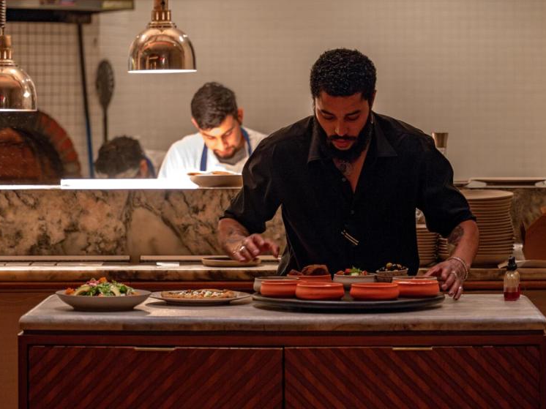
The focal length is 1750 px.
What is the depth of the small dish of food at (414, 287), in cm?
473.9
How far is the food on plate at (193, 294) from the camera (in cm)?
504.3
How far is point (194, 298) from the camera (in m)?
4.920
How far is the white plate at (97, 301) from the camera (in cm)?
480.2
